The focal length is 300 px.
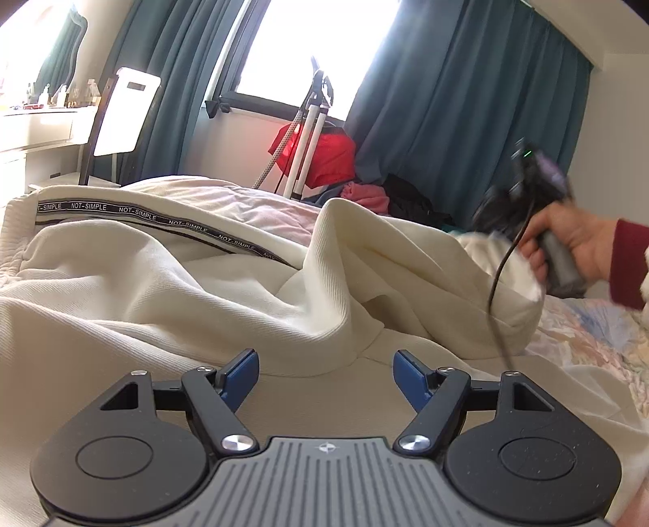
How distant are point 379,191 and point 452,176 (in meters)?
0.54

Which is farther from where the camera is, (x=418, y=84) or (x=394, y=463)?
(x=418, y=84)

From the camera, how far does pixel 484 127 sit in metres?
1.50

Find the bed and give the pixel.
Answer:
[600, 337]

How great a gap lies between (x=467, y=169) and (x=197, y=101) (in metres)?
1.61

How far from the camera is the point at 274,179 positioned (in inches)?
54.28

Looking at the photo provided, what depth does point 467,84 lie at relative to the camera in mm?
1375

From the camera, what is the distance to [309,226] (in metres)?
0.52

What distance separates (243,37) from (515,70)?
5.623ft

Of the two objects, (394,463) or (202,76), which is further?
(202,76)

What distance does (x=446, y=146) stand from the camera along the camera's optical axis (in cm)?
155.7

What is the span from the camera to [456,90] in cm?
140.0

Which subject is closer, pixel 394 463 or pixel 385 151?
pixel 394 463

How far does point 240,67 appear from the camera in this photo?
142.1cm

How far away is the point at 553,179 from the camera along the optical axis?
10.17 inches

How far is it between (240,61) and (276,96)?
0.34 meters

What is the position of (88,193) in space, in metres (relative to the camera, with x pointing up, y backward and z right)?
(0.090, -0.226, -0.241)

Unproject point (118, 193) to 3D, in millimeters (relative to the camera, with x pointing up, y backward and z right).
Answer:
(88, -235, -203)

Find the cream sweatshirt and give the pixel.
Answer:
(170, 280)
